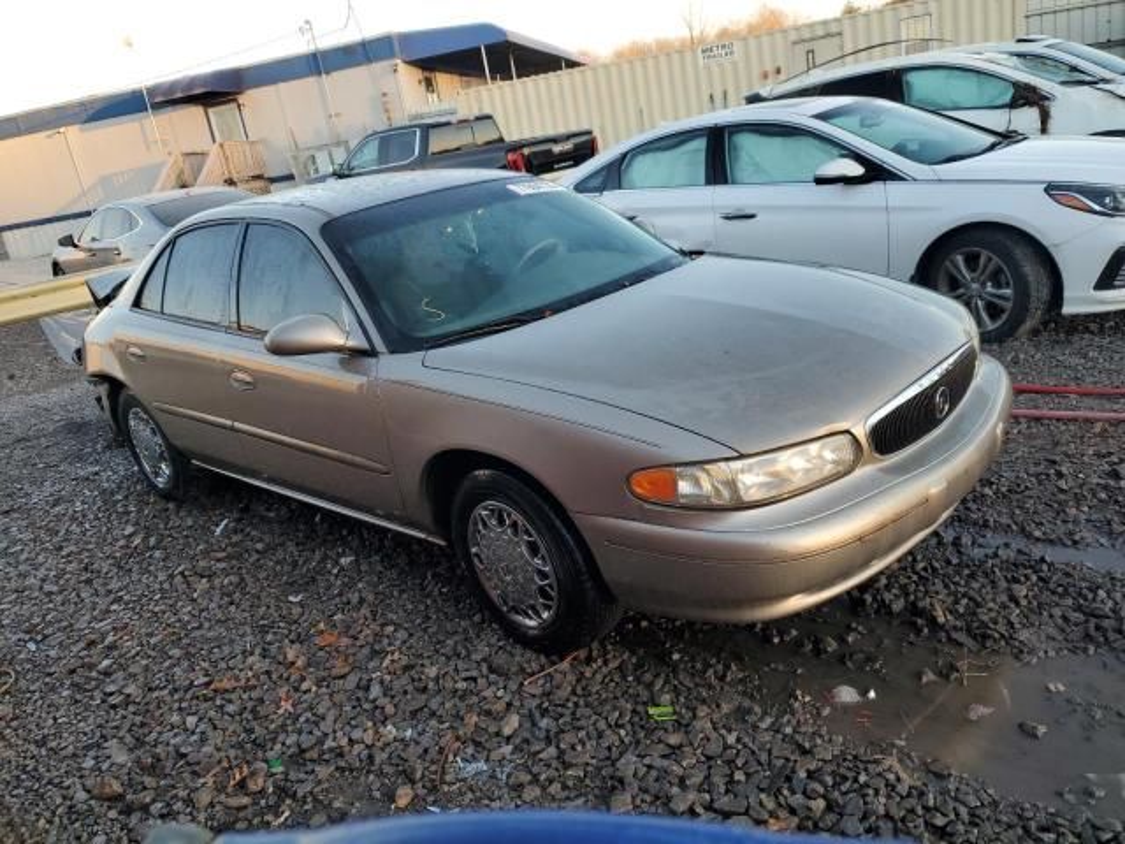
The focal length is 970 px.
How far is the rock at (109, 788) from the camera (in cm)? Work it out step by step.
Edges: (90, 789), (123, 789)
Real size ≈ 10.6 cm
Size in the image = 123 - 90 = 33 px
Distance from the camera = focal length * real size / size in the image = 970 * 10.6 / 33 = 311.6 cm
